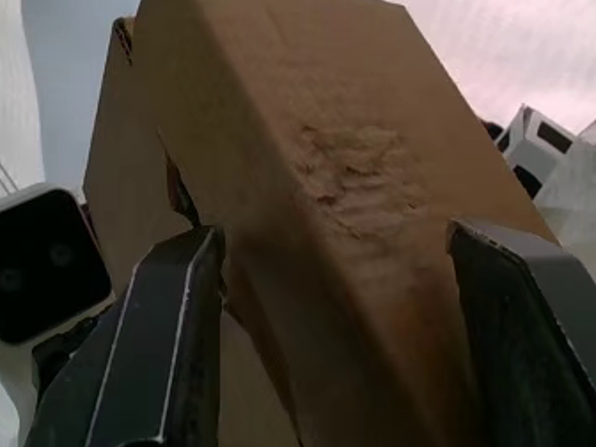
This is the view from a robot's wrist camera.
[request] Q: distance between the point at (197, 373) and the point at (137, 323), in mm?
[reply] Best guess: 8 millimetres.
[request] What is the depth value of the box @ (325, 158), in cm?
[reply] That's 10.1 centimetres.
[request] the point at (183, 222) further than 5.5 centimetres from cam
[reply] Yes.
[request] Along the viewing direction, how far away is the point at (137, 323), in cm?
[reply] 7.2 centimetres, roughly.
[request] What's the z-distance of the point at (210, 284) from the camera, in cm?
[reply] I'd say 8.3 centimetres.
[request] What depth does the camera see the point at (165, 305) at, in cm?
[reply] Roughly 7.4 centimetres.
